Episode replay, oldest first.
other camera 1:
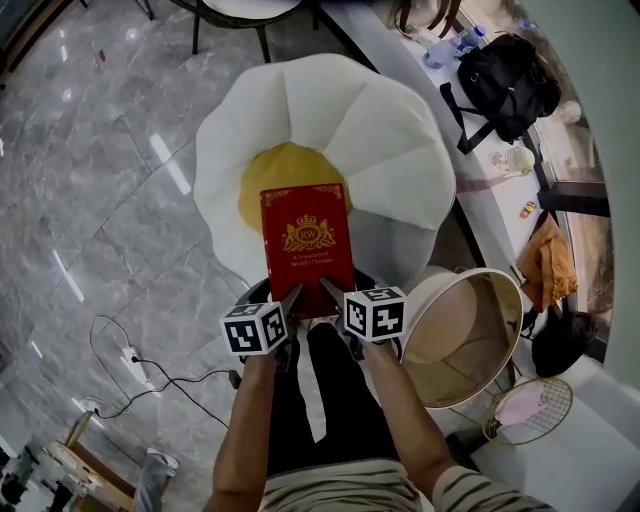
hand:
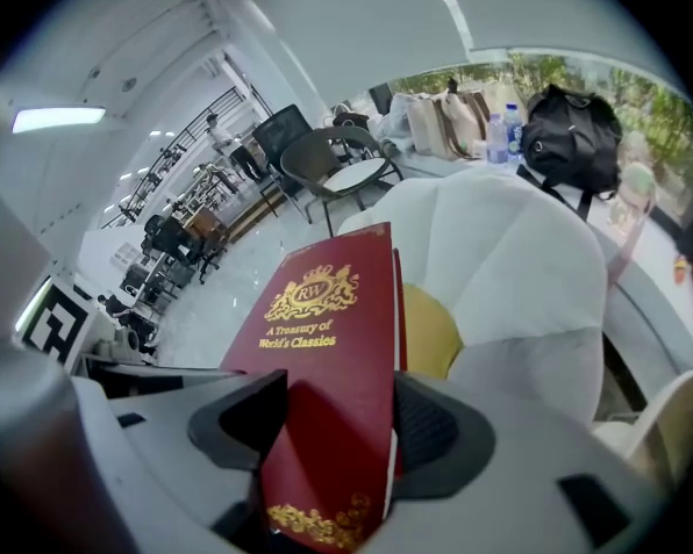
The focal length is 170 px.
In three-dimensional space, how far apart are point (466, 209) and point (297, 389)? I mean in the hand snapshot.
About 46.2 cm apart.
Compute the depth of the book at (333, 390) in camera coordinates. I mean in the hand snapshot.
Around 8.4 cm.
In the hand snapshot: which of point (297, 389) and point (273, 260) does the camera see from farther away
I'd go with point (273, 260).
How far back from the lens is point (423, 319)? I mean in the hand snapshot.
46.6 cm or so.
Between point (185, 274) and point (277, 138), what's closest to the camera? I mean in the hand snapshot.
Point (277, 138) is in front.
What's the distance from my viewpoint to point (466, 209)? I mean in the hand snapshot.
That's 35.3 cm.
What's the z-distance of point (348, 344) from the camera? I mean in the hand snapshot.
Approximately 9.9 cm.
